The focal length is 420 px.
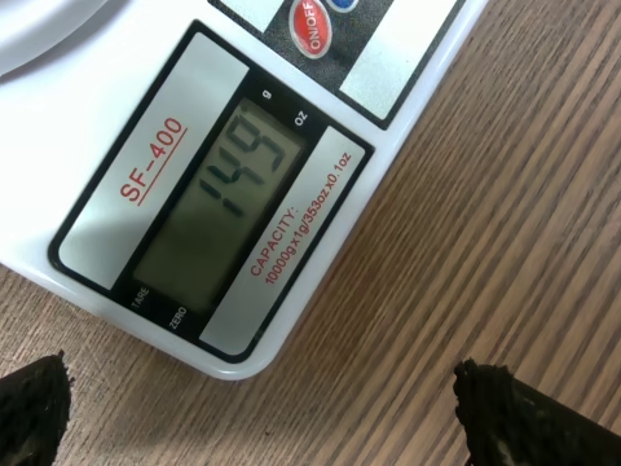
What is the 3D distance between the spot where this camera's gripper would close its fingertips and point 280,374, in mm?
33

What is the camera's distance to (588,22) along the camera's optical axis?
0.469ft

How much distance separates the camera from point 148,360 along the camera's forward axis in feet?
0.390

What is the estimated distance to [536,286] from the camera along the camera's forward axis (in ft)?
0.462

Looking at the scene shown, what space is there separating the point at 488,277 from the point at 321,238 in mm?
61

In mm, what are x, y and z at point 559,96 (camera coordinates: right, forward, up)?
(80, 141, 44)

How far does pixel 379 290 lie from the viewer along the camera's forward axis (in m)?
0.131

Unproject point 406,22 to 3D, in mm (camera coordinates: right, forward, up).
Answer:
(25, 113, 55)

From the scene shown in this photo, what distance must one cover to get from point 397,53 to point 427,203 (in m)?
0.046

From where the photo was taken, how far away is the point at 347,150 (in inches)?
4.35

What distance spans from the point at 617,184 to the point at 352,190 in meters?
0.096

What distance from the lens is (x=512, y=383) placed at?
85 mm

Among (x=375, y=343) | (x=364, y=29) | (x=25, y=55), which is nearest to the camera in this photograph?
(x=25, y=55)

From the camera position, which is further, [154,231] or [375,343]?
[375,343]

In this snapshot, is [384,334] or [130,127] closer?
[130,127]

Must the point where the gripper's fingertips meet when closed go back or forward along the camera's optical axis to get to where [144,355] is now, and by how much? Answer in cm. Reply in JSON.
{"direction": "forward", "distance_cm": 2.4}

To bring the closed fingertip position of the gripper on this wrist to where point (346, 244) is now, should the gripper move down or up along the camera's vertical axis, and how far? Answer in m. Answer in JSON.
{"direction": "up", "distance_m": 0.031}

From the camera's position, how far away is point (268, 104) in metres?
0.104

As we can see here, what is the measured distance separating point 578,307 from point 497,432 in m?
0.076

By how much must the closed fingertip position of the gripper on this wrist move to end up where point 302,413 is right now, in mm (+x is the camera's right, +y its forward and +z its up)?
(6, 33, -21)

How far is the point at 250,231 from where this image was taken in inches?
4.14

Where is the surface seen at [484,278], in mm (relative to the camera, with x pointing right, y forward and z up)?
(55, 138, -15)

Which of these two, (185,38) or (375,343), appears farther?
(375,343)

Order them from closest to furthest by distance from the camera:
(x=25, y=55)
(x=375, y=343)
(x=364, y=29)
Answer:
(x=25, y=55)
(x=364, y=29)
(x=375, y=343)

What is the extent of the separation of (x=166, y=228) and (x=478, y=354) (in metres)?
0.104

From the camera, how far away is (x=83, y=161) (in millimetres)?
93

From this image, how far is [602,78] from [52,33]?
0.528 feet
